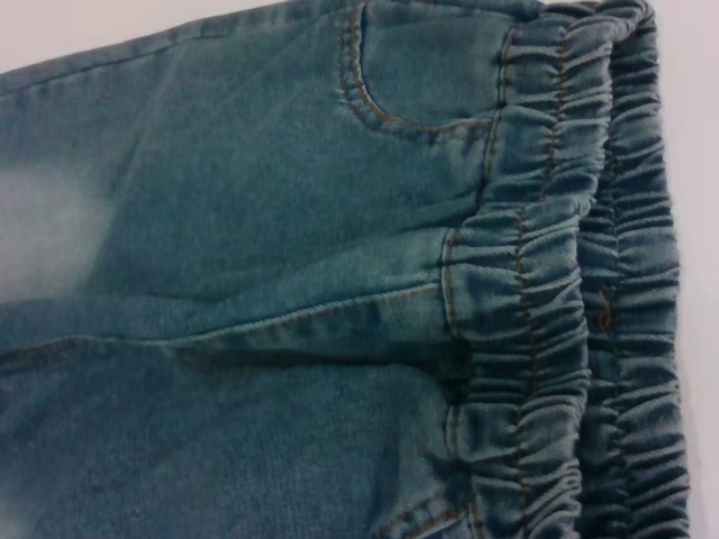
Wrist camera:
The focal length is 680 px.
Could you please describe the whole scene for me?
A pair of blue denim trousers lies sideways on a pale surface, with the gathered elastic waistband on the right and the legs extending to the left. Brown-orange stitching runs along the seams and a curved front pocket, and there is a faded patch on the left.
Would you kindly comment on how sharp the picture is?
The picture is somewhat soft and grainy, though the main details can still be made out.
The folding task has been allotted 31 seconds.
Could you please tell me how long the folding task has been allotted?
31 seconds
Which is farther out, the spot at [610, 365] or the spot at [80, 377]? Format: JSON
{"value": "spot at [80, 377]"}
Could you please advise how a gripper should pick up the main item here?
Pinch a gathered fold of the waistband firmly and lift slowly, since the fabric is flexible and the elastic may stretch.
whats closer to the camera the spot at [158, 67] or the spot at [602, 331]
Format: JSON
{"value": "spot at [602, 331]"}
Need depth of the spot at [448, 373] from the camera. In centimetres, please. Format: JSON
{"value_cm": 23.2}
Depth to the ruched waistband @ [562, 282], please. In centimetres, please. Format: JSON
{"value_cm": 21.2}
